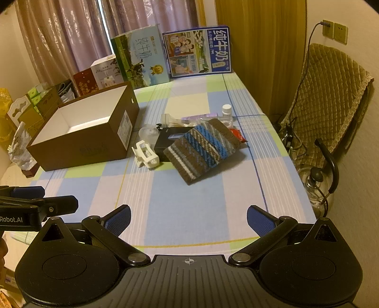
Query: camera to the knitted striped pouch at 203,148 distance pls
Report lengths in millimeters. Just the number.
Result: 345
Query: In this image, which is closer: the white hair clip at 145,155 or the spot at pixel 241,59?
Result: white hair clip at 145,155
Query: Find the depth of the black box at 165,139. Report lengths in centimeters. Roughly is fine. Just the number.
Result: 40
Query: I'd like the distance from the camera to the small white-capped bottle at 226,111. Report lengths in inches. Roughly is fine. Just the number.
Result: 18
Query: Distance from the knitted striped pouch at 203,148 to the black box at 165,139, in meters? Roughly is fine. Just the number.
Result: 0.10
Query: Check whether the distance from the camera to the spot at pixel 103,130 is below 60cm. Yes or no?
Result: Yes
